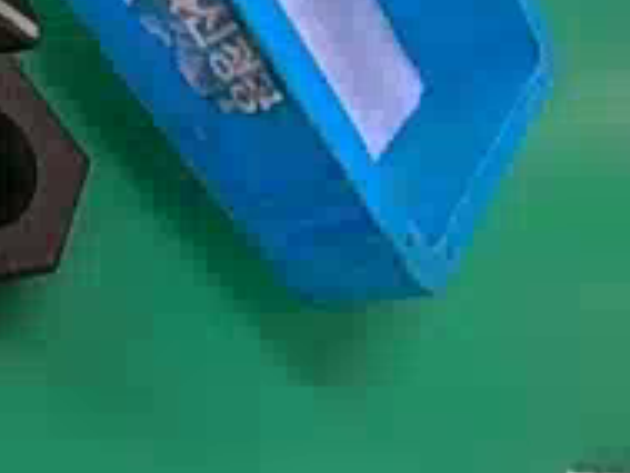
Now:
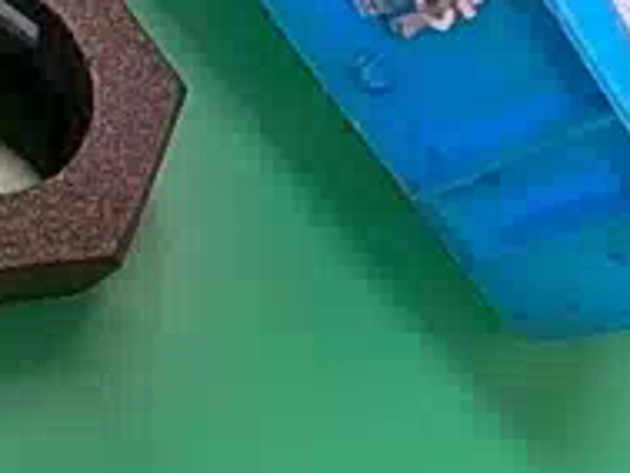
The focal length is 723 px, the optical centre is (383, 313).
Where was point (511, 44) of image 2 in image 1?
[291, 130]
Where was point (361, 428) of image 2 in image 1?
[193, 366]
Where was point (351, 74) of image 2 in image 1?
[187, 131]
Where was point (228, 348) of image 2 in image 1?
[105, 315]
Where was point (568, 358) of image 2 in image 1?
[335, 318]
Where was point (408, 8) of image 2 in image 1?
[226, 94]
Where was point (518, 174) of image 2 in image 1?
[296, 205]
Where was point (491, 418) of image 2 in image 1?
[281, 359]
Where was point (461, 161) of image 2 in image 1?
[260, 193]
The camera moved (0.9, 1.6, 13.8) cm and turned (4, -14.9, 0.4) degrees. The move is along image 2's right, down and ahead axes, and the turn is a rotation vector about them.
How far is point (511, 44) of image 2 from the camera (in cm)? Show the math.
Same point in image 1: (291, 130)
Lens distortion: small
Corrected for the turn = (291, 130) rotated by (-4, 14.9, -0.4) degrees = (479, 183)
Parallax in y = 183 - 44 = 139 px
Pixels from centre = 183 - 313 = -130 px
Depth = (focal length × move down - pixels from centre × move ahead) / parallax = (723 × 1.6 - (-130) × 13.8) / 139 = (1156.8 - (-1794)) / 139 = 2950.8 / 139 = 21.2 cm
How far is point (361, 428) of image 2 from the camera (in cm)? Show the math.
Same point in image 1: (193, 366)
Lens distortion: small
Corrected for the turn = (193, 366) rotated by (-4, 14.9, -0.4) degrees = (385, 415)
Parallax in x = 385 - 361 = 24 px
Pixels from centre = 385 - 383 = 2 px
Depth = (focal length × move right - pixels from centre × move ahead) / parallax = (723 × 0.9 - 2 × 13.8) / 24 = (650.7 - 27.6) / 24 = 623.1 / 24 = 26.0 cm
